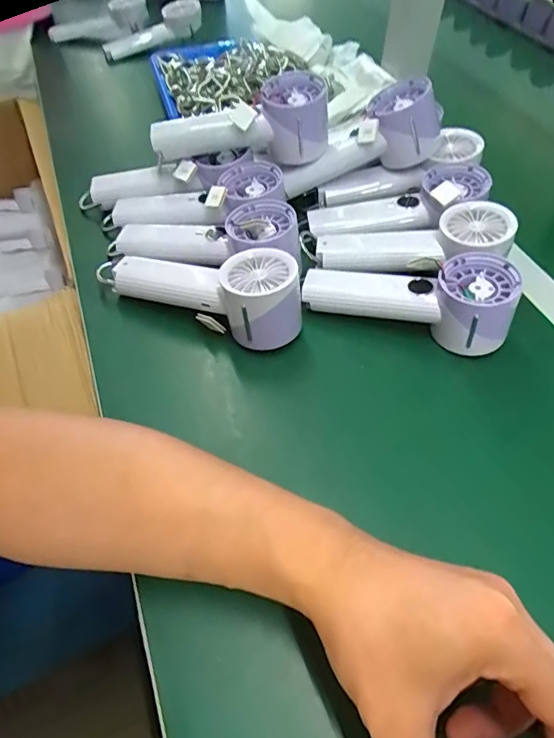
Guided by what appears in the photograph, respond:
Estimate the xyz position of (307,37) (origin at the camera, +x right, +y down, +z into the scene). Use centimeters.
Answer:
(4.5, -48.4, 69.1)

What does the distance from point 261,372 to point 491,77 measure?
3.137ft

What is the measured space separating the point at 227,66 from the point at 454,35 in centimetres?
69.6

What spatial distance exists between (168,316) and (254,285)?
0.353 ft

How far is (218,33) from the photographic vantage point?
0.853 meters

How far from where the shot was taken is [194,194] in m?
0.472

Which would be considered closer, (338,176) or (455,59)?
(338,176)

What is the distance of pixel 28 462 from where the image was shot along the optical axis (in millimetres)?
283

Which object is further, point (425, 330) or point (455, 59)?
point (455, 59)

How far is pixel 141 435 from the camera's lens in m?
0.294

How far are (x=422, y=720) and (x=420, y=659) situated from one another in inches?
0.93

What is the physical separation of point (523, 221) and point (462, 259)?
639 mm

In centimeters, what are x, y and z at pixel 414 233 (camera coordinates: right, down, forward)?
(13.2, -13.0, 45.4)

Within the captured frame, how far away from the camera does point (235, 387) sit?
38.4 cm

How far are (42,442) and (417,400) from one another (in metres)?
0.343

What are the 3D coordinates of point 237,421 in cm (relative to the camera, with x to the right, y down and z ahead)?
(-3.1, 4.2, 37.3)

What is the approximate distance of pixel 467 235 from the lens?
0.413 meters

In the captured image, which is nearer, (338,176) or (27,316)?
(27,316)

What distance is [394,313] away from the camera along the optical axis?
1.329 ft

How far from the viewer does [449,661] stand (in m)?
0.198

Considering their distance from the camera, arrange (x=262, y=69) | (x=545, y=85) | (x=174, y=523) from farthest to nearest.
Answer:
(x=545, y=85), (x=262, y=69), (x=174, y=523)

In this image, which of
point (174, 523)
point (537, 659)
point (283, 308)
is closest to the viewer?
point (537, 659)

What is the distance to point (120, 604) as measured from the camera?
93.7 centimetres
